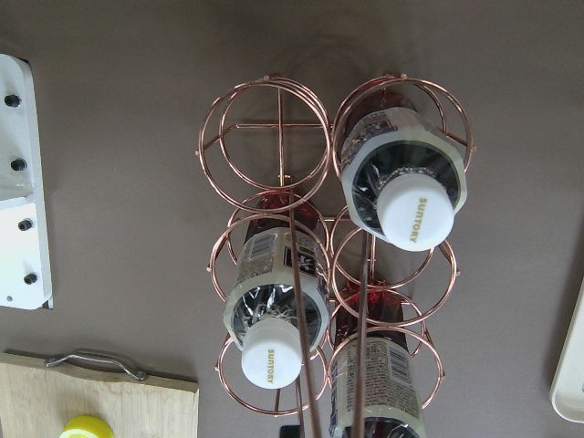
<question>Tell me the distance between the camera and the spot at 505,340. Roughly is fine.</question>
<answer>0.44 m</answer>
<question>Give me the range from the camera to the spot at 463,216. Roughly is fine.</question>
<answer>0.40 m</answer>
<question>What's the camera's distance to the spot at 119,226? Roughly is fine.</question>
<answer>0.43 m</answer>
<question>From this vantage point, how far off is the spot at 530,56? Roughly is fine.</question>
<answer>0.35 m</answer>
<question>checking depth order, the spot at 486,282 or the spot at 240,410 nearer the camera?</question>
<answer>The spot at 486,282</answer>
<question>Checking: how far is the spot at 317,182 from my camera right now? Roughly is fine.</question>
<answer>0.40 m</answer>
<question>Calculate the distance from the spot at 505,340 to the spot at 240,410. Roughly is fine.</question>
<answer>0.30 m</answer>
